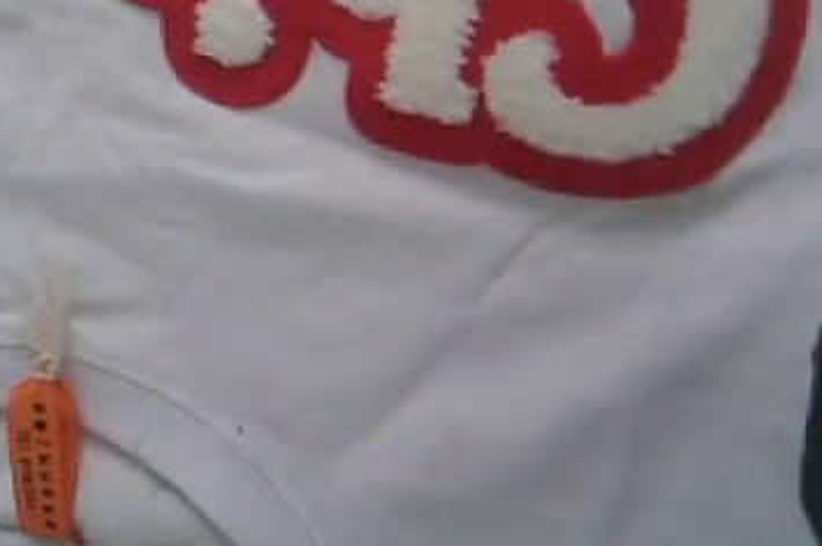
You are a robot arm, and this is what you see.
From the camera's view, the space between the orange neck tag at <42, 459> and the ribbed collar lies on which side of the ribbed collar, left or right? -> left
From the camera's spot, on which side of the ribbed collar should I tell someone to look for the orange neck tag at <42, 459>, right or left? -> left
